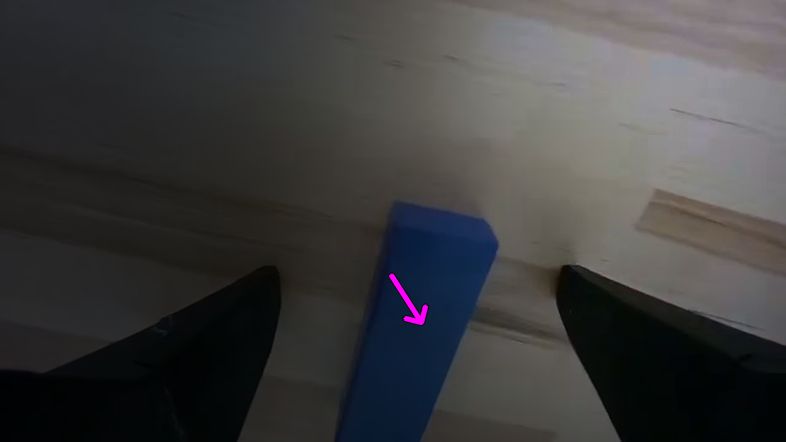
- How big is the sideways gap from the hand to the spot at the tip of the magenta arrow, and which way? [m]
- left: 0.003 m
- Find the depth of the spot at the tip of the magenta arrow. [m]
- 0.098 m
